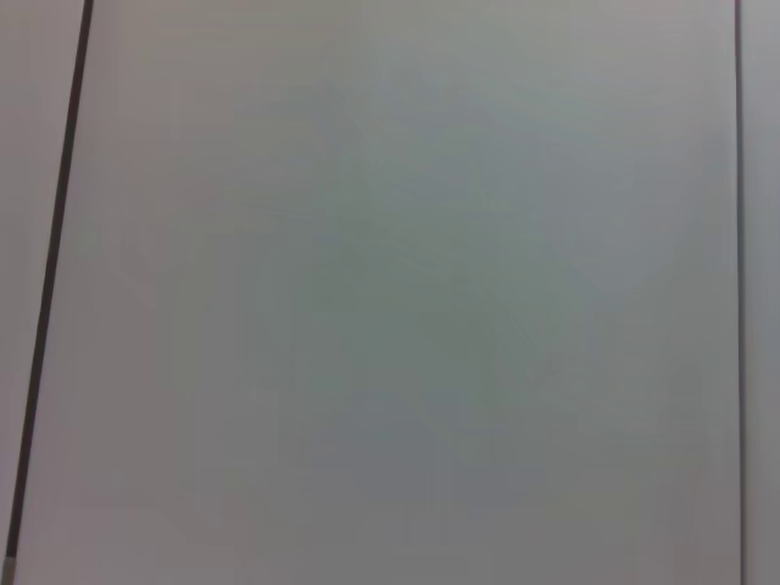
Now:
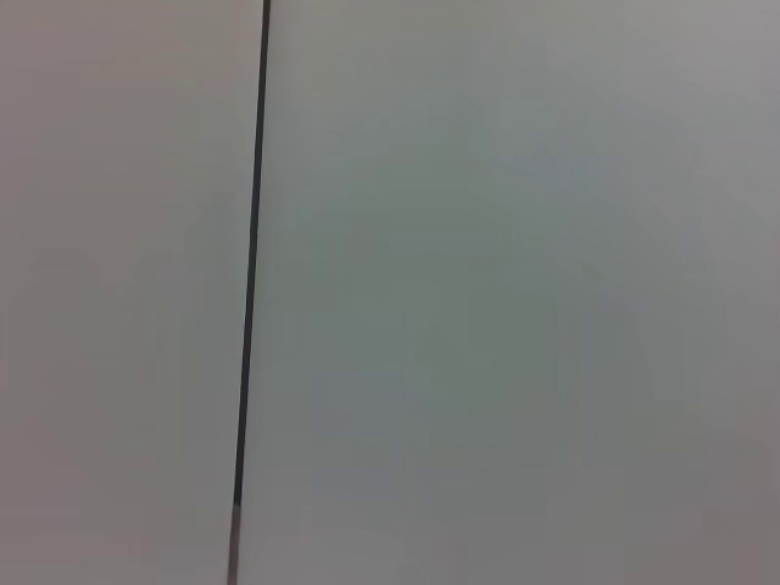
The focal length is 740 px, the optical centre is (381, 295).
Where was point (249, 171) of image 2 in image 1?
[59, 122]
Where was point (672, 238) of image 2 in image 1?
[537, 255]
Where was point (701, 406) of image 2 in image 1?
[552, 434]
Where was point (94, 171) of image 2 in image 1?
out of view
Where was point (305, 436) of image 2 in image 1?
[110, 461]
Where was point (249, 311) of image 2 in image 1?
[46, 300]
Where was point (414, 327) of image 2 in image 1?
[258, 333]
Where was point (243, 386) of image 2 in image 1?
[31, 397]
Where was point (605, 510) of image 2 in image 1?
[450, 545]
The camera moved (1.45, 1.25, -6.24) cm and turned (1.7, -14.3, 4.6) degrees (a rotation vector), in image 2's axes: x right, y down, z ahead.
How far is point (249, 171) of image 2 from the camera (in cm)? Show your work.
In image 1: (59, 122)
Lens distortion: small
Without the rotation = (59, 122) rotated by (-1.7, 14.3, -4.6) degrees = (251, 174)
Parallax in y = 174 - 171 = 3 px, too small to triangulate
Depth by eye ~ 43.8 cm
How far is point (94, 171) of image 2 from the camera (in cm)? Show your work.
In image 1: out of view, so can't triangulate
Depth by eye ~ 38.9 cm
